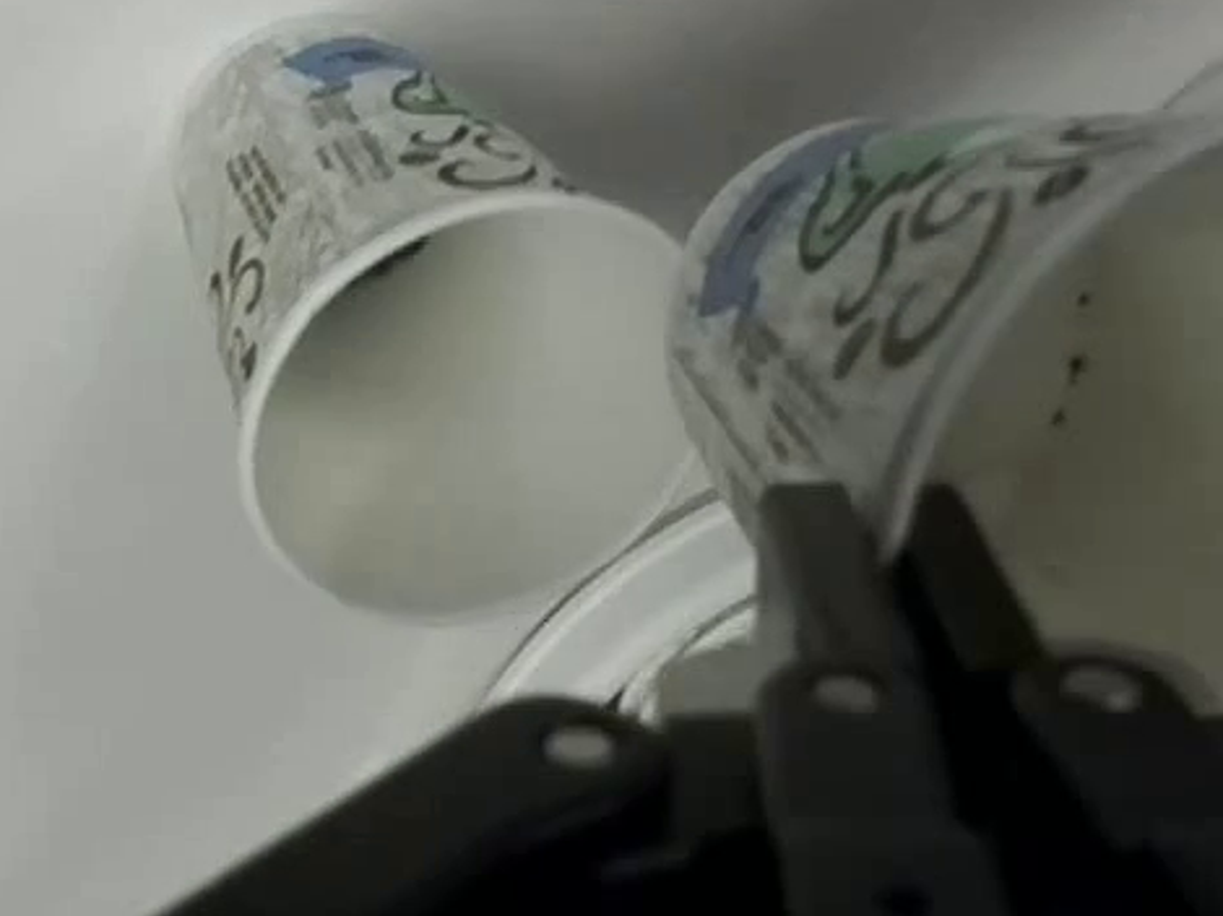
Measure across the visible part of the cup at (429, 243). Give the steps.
Physical span ≈ 11.9 cm
Endpoints: (384, 39), (509, 603)
Apparent span = √((509 − 384)² + (603 − 39)²) = 578 px
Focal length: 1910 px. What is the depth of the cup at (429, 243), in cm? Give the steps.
Depth = focal length × physical span ÷ apparent span = 1910 × 11.9 ÷ 578 = 39.3 cm
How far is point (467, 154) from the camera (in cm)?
33.0
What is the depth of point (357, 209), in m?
0.316
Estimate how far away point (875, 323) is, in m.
0.180
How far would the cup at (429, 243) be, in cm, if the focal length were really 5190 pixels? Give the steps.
Depth = focal length × physical span ÷ apparent span = 5190 × 11.9 ÷ 578 = 106.9 cm
